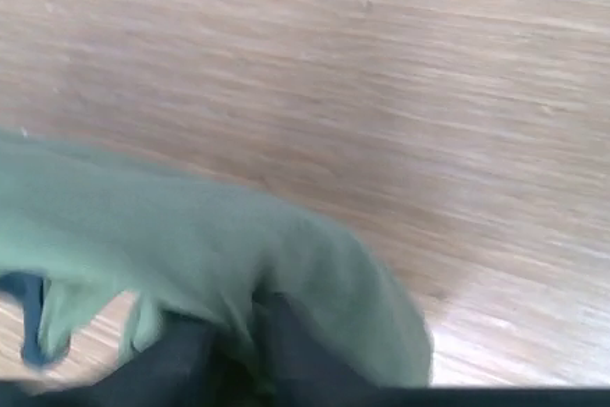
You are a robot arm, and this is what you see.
So how far away from us is the green cloth located at <80, 218> in this picture? (Use 'absent' if it's out of view.) 14.4 centimeters.
